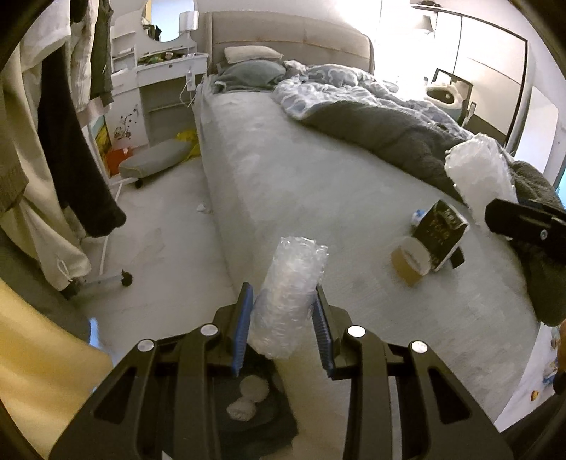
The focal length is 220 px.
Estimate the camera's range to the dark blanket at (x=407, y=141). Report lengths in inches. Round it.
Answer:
14 in
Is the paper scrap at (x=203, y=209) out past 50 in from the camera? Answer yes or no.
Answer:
no
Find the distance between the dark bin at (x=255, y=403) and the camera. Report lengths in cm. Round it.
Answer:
41 cm
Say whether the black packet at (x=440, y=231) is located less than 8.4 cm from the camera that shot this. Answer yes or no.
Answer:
no
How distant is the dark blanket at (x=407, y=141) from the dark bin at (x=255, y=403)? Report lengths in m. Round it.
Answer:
0.69 m
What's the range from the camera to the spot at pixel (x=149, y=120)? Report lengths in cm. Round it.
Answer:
124 cm
